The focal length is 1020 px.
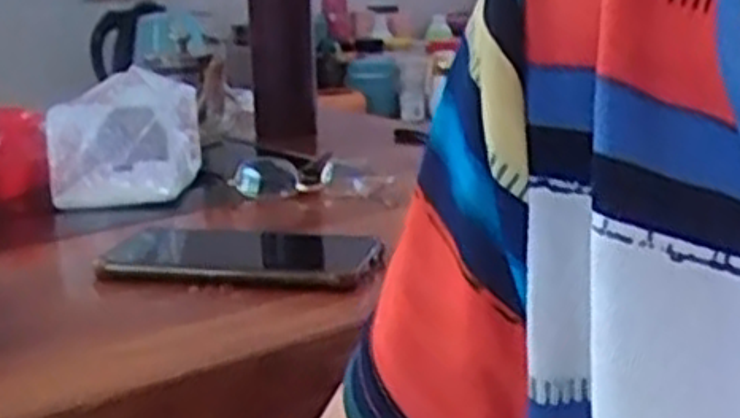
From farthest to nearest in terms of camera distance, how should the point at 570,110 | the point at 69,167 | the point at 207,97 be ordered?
the point at 207,97
the point at 69,167
the point at 570,110

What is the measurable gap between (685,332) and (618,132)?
0.170 feet

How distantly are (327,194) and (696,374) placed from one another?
0.56 metres

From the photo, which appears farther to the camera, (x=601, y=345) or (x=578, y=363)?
(x=578, y=363)

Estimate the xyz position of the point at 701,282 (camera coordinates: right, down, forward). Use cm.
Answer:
(8.1, 1.8, 25.2)

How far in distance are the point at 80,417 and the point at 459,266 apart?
19.5cm

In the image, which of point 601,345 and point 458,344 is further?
point 458,344

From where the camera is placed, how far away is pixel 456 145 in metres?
0.32

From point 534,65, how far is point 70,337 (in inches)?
12.17

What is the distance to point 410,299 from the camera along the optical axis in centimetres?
31.4

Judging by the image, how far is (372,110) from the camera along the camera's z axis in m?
2.25

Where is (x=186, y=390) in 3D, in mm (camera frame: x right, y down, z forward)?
(-80, 79, 445)

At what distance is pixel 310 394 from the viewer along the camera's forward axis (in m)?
0.49

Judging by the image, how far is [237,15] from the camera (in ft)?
9.09

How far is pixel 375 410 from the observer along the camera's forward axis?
0.32m

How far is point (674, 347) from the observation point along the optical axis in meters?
0.25

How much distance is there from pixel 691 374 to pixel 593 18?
3.87 inches

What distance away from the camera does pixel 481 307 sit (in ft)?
0.98

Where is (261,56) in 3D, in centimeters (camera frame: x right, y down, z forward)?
(-11.2, -15.7, 104.3)

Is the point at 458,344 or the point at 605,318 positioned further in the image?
the point at 458,344

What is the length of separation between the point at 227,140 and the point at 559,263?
792 mm

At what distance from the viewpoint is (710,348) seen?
0.25 metres

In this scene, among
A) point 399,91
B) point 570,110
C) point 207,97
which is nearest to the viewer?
point 570,110
